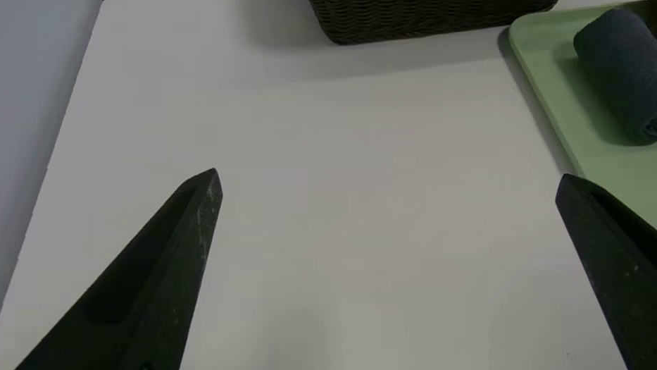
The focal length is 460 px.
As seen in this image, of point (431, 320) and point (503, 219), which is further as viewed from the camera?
point (503, 219)

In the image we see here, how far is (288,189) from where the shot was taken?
0.360 metres

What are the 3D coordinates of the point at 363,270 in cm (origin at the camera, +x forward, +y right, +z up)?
(31.2, 2.4, -5.9)

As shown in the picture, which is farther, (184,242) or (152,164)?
(152,164)

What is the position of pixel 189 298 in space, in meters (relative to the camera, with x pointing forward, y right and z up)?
(0.100, -0.030, -0.025)

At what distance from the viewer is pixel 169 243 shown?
0.093 m

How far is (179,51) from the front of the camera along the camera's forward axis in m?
0.478

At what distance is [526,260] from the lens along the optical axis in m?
0.303

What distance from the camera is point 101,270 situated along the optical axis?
0.334 meters

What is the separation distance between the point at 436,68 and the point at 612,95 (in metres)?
0.151

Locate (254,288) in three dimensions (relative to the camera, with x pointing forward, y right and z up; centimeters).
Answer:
(31.2, -5.0, -7.1)

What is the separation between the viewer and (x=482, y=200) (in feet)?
1.100

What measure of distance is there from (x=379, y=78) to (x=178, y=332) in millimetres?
366

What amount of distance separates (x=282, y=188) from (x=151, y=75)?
203 mm

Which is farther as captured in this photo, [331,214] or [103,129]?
[103,129]

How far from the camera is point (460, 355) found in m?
0.271

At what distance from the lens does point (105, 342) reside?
0.071 meters

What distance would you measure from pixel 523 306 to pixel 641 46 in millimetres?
232

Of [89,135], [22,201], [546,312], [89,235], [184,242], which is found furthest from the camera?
[89,135]

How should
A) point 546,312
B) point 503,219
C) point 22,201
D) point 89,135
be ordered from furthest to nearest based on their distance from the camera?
point 89,135 > point 22,201 > point 503,219 > point 546,312

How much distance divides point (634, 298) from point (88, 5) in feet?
1.969

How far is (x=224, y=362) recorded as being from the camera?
28.4cm

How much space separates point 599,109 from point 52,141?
0.492 metres
